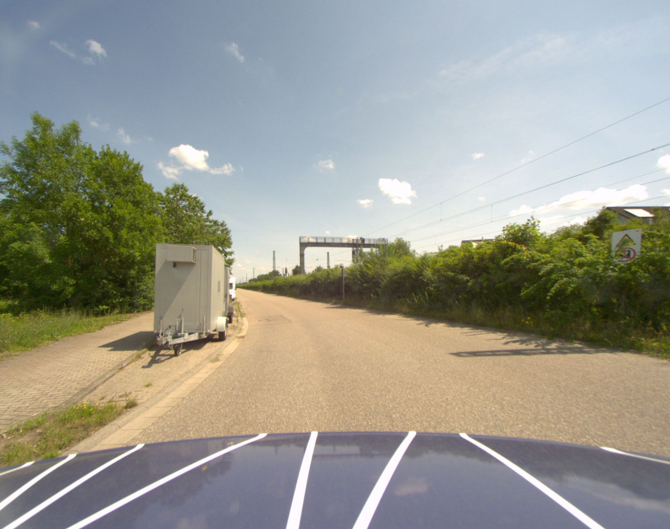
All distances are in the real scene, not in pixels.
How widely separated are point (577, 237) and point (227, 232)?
34705mm

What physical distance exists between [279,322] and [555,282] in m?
10.3

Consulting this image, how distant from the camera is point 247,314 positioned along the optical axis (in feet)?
57.1

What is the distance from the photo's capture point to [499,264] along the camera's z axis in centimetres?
990

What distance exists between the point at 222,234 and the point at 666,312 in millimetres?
28300

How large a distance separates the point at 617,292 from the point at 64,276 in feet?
64.9

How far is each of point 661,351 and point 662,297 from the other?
1396mm

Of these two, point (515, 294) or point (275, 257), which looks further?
point (275, 257)

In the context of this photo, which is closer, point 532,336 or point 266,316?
point 532,336

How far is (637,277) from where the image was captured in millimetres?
6859

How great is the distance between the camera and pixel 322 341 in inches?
336

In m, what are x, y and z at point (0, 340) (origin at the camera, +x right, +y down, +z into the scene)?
(-6.87, 1.54, 5.35)

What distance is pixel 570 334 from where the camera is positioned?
23.7ft

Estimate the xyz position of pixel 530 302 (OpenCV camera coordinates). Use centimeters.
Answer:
(554, 111, 866)

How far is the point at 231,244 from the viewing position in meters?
28.2

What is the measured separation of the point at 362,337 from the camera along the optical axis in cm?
902

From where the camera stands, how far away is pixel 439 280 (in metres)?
12.8

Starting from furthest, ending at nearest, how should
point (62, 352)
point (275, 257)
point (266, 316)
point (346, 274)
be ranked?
point (275, 257)
point (346, 274)
point (266, 316)
point (62, 352)

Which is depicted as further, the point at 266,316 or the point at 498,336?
the point at 266,316

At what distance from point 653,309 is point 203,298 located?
1025 centimetres

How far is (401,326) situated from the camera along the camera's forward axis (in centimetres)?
1080

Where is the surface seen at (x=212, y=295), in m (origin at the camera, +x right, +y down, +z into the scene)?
(-3.33, 0.84, 7.58)

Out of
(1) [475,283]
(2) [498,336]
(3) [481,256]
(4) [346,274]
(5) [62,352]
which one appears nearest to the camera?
(5) [62,352]
